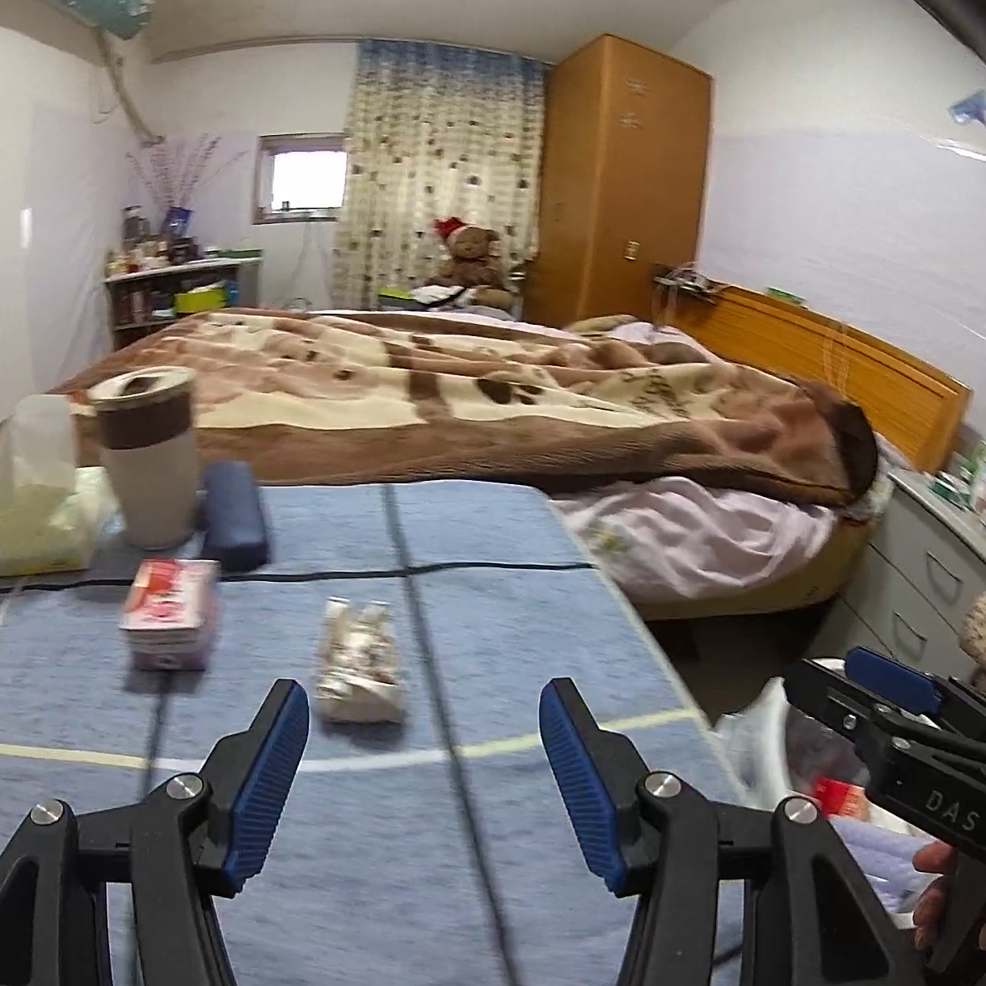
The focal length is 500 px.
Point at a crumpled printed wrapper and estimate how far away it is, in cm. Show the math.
Pixel: (359, 663)
Opposite edges: (319, 661), (398, 661)
Size in the image = 398 − 319 = 79 px
Physical size ≈ 4.3 cm
Distance from the camera = focal length × physical size ÷ size in the image = 500 × 4.3 ÷ 79 = 27.2 cm
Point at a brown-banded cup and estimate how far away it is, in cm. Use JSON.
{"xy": [151, 461], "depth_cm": 32.5}
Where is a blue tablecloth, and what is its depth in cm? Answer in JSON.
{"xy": [36, 714], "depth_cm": 22.1}
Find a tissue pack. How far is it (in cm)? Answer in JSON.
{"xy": [22, 516], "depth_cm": 29.5}
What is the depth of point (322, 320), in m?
1.43
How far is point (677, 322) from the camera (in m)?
1.74
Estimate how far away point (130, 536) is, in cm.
36.0
